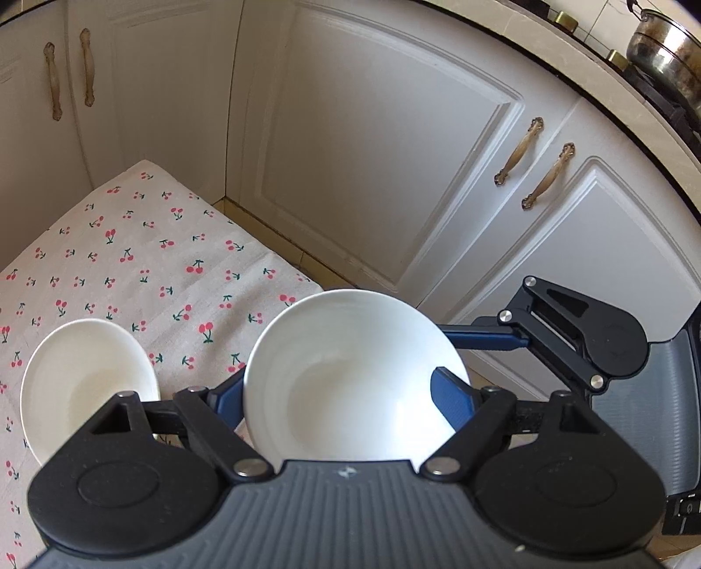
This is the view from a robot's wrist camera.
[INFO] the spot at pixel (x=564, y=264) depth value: 19.1 in
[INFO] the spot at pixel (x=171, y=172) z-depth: 25.6 in
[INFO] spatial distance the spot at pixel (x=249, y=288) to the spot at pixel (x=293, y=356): 5.4 in
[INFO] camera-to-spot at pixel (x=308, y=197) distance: 29.3 in
